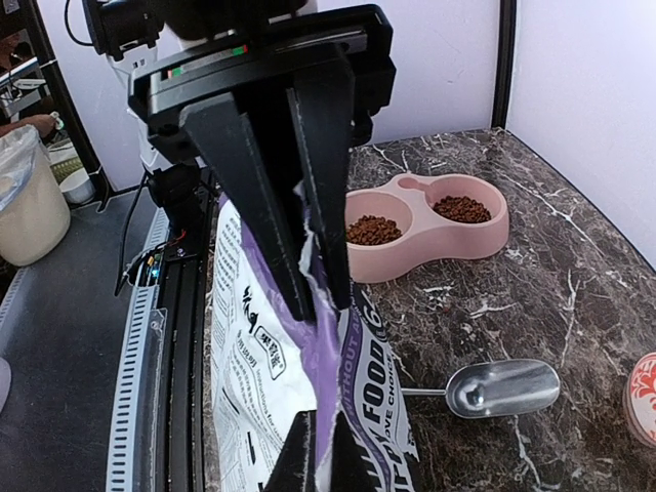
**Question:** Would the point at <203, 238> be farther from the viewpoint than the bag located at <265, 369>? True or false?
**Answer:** True

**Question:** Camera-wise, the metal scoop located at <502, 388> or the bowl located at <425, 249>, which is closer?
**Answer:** The metal scoop

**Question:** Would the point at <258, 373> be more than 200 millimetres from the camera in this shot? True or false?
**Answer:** False

